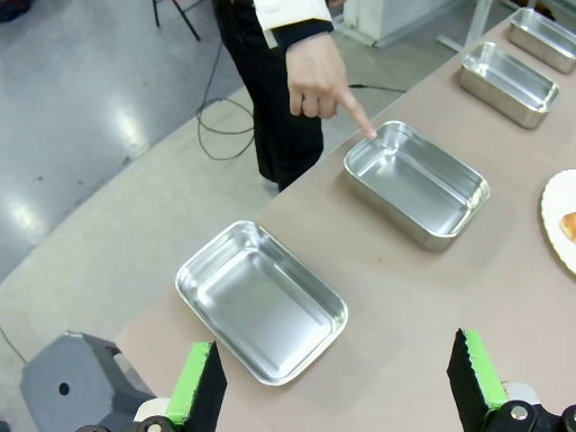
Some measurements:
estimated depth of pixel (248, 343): 47 centimetres
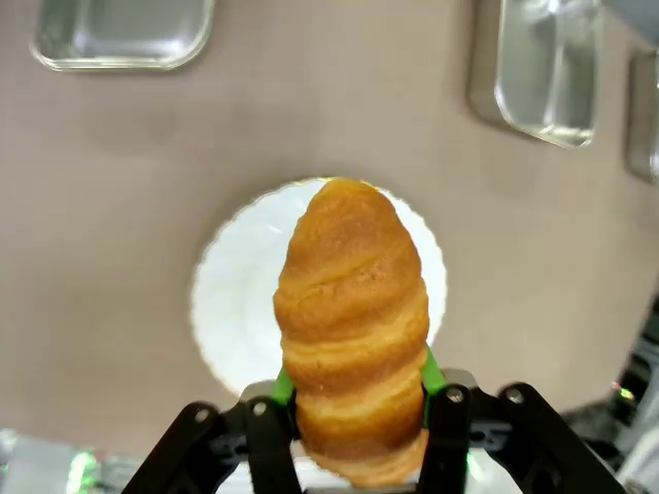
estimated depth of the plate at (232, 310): 30 centimetres
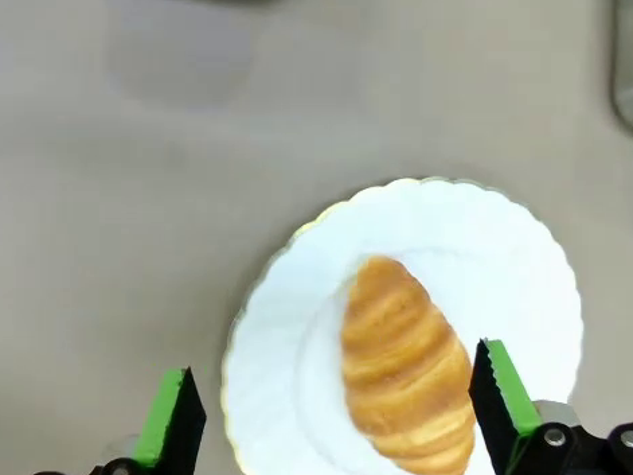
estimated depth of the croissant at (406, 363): 23 centimetres
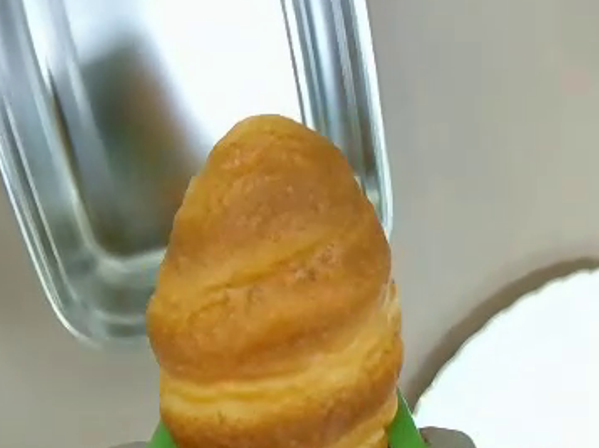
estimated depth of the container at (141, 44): 23 centimetres
